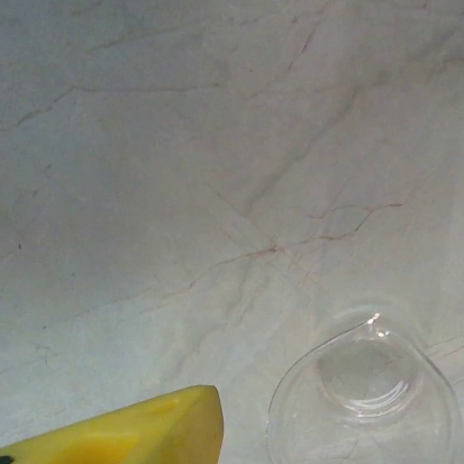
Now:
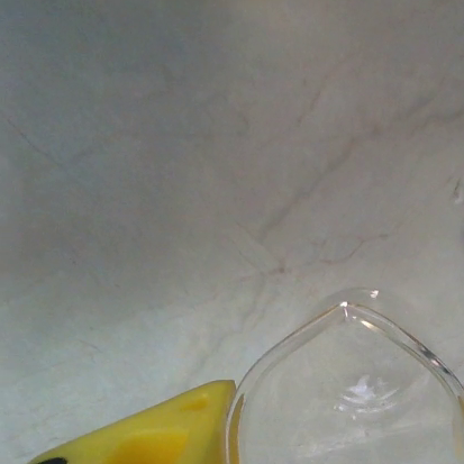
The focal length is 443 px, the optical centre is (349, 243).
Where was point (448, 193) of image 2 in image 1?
out of view
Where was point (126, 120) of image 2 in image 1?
[79, 73]
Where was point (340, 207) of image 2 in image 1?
[343, 170]
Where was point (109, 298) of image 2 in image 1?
[65, 289]
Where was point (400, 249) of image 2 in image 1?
[417, 221]
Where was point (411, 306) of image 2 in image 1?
[432, 289]
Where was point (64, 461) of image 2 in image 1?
on the gripper
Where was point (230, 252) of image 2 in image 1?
[210, 229]
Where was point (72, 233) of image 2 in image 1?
[18, 212]
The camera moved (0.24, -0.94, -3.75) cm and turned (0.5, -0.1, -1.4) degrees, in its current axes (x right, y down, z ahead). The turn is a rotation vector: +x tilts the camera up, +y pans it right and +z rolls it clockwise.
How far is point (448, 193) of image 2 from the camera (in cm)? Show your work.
Same point in image 1: out of view, so can't triangulate
Estimated depth ≈ 20.3 cm
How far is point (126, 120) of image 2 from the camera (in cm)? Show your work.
Same point in image 1: (79, 73)
Lens distortion: small
Corrected for the turn = (79, 73) rotated by (-0.5, 0.1, 1.4) degrees = (85, 71)
Parallax in y = 71 - 120 = -49 px
Pixels from centre = 71 - 243 = -172 px
Depth = (focal length × move down - pixels from centre × move ahead) / parallax = (443 × (-0.94) - (-172) × (-3.75)) / (-49) = (-416.42 - 645) / (-49) = -1061.42 / (-49) = 21.7 cm
